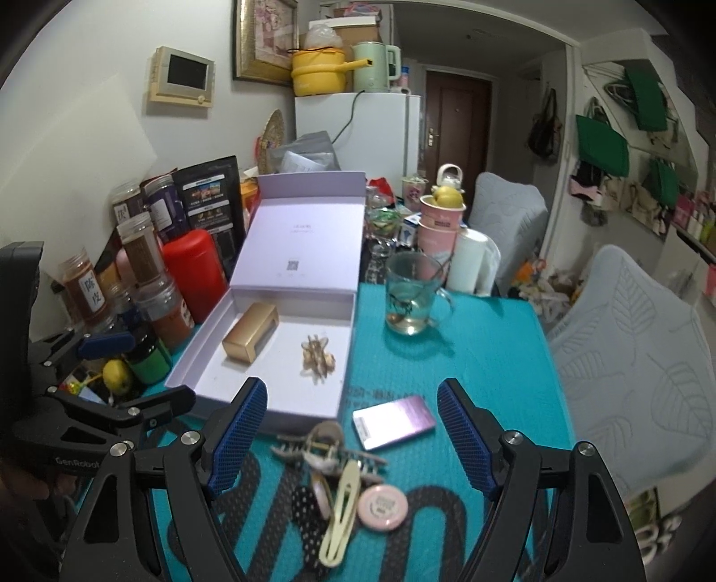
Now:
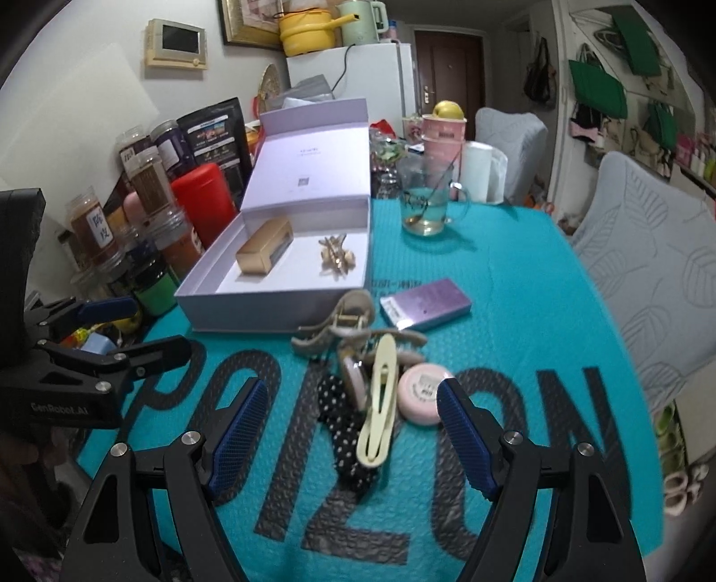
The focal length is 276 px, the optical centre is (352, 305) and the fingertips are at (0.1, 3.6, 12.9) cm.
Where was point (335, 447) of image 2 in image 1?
[303, 544]
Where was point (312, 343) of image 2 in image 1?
[288, 455]
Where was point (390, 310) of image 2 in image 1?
[360, 427]
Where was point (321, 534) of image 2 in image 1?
out of view
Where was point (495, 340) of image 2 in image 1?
[452, 458]
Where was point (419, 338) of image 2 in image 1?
[381, 460]
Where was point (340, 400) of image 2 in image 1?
[309, 510]
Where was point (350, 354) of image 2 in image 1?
[318, 480]
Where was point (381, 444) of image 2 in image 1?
[339, 549]
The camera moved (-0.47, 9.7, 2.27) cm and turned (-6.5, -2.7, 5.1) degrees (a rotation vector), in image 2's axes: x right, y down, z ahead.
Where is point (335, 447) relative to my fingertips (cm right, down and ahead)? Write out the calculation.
Match in image 1: (303, 544)
Lens distortion: too large to triangulate
Depth by eye ≈ 18.1 cm
Right of the camera ≈ -1.2 cm
Down from the camera ≈ 10.3 cm
Offset = (right, down, depth) − fingertips = (-1.2, 10.3, 18.1) − (0.1, 3.6, 12.9) = (-1.3, 6.7, 5.2) cm
If I closed now, would that point be between the fingertips? no
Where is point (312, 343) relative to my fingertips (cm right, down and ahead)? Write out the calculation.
Match in image 1: (288, 455)
Lens distortion: too large to triangulate
Depth by eye ≈ 24.7 cm
Right of the camera ≈ -3.7 cm
Down from the camera ≈ 3.5 cm
Offset = (right, down, depth) − fingertips = (-3.7, 3.5, 24.7) − (0.1, 3.6, 12.9) = (-3.8, -0.1, 11.8) cm
If I closed now, would that point be between the fingertips? no
